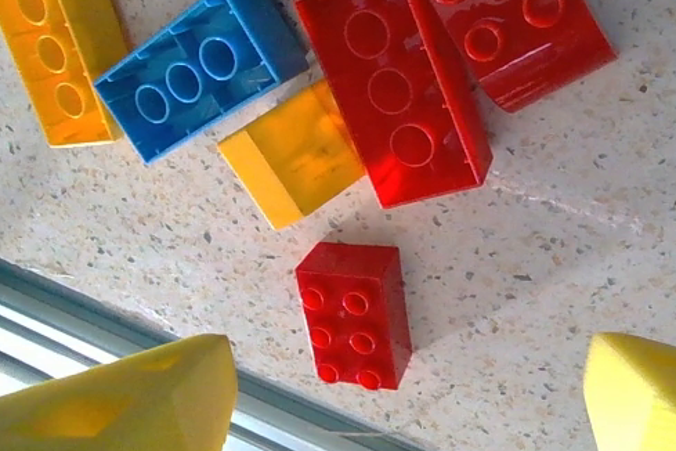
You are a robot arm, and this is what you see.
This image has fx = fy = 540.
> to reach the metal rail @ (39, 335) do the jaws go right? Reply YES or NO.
NO
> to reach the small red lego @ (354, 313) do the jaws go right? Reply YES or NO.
NO
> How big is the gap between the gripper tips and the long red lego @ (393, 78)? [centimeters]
7.5
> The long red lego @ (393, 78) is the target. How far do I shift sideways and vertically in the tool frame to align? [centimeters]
0.4 left, 2.8 up
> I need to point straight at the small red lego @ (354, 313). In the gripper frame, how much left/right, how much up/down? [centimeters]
1.7 left, 5.2 down
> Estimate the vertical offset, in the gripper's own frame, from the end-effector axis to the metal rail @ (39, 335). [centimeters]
14.3 down
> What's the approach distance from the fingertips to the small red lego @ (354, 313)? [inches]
2.7
